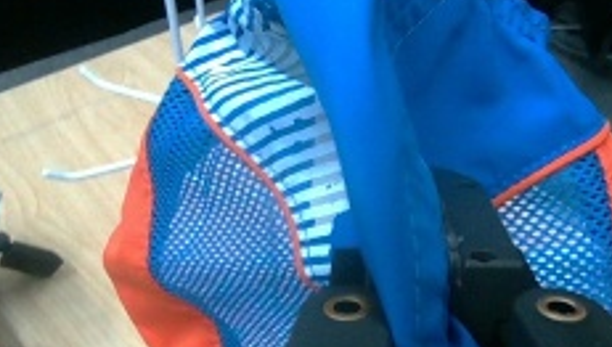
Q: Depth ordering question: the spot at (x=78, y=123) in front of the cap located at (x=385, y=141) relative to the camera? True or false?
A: false
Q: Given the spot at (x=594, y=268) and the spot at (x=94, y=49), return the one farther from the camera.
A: the spot at (x=94, y=49)
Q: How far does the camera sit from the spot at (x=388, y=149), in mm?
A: about 80 millimetres
